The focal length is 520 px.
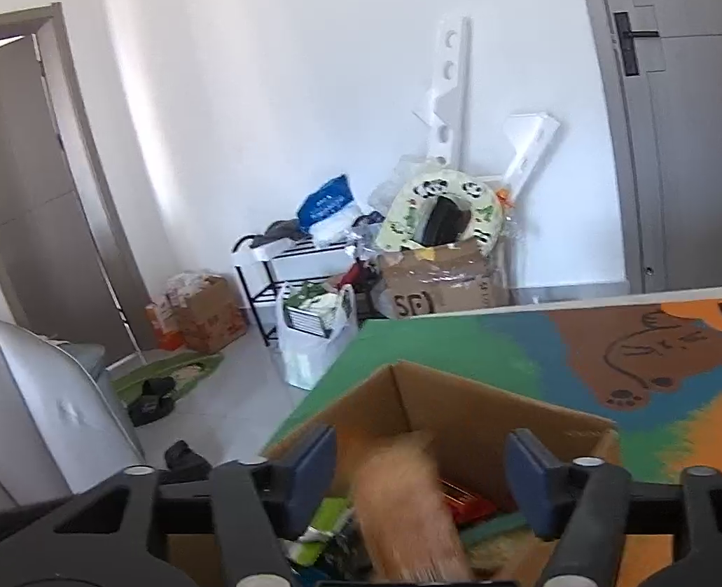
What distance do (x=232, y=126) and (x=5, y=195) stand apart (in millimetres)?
1226

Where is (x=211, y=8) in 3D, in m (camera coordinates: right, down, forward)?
(-0.684, -1.242, 1.994)

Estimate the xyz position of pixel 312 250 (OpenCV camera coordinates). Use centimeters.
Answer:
(-19.3, -17.1, 208.5)

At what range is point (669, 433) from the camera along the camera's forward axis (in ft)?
1.035

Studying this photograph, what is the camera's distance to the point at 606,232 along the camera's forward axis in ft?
5.809

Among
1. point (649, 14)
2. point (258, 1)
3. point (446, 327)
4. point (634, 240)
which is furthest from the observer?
point (258, 1)

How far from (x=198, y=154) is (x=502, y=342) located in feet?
7.164

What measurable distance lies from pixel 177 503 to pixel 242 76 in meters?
2.276

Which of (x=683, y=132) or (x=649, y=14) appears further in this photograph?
(x=683, y=132)

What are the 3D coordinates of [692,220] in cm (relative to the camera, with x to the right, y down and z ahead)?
(118.9, -27.9, 161.5)

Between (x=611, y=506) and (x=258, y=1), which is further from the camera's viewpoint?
(x=258, y=1)

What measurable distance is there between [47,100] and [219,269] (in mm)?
1350

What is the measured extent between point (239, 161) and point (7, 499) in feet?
6.160

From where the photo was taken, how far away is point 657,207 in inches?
65.16

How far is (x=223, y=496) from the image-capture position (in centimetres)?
8.2

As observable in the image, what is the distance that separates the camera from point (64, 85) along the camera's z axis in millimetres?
2227

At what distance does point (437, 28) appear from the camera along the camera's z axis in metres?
1.698

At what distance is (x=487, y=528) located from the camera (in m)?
0.255

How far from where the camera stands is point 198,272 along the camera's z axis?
2655 mm

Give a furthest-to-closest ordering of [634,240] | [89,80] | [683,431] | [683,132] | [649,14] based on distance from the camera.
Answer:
[89,80]
[634,240]
[683,132]
[649,14]
[683,431]

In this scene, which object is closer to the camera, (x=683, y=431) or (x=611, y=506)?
(x=611, y=506)

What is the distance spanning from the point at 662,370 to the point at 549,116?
4.770 feet

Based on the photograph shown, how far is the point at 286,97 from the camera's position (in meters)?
2.048
